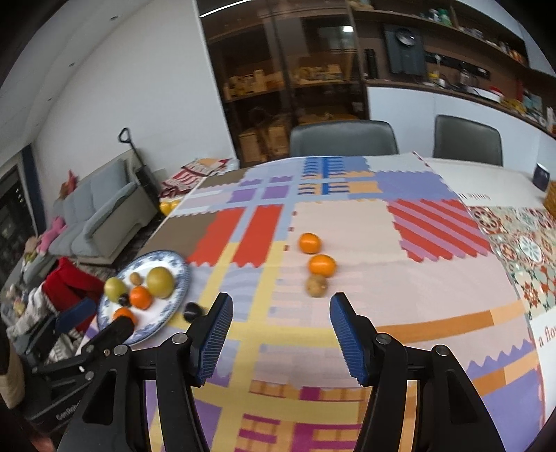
Query: Which is nearer to the camera, would you say: pixel 264,394 or pixel 454,145?
Result: pixel 264,394
Query: Which is nearer to the camera, would you say: pixel 221,161 or pixel 298,256?
Result: pixel 298,256
Query: Which is nearer to the camera, would you say: pixel 234,115 or pixel 211,196?
Result: pixel 211,196
Query: Give me the range from the camera to pixel 216,77. (Unit: inches)
Result: 38.0
